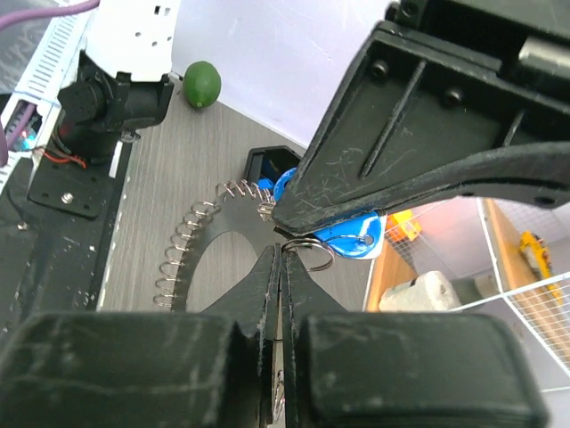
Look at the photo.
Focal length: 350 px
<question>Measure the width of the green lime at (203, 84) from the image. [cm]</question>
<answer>Close to 6.4 cm.</answer>
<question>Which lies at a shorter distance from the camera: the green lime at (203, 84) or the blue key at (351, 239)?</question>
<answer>The blue key is in front.</answer>
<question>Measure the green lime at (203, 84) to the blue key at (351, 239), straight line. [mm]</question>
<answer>Around 523 mm.</answer>
